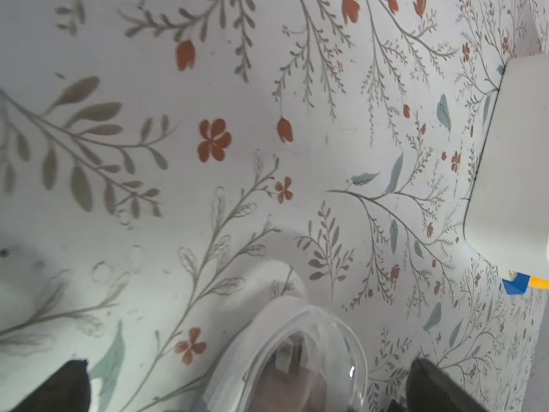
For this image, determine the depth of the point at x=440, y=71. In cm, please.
Approximately 23.1 centimeters.

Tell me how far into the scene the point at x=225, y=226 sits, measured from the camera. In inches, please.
Approximately 5.2 inches.

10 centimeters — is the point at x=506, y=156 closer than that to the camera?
No.

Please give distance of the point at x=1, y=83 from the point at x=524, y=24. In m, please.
Approximately 0.402 meters.

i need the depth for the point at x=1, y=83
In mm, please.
Approximately 81 millimeters.

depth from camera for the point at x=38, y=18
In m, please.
Approximately 0.084 meters.

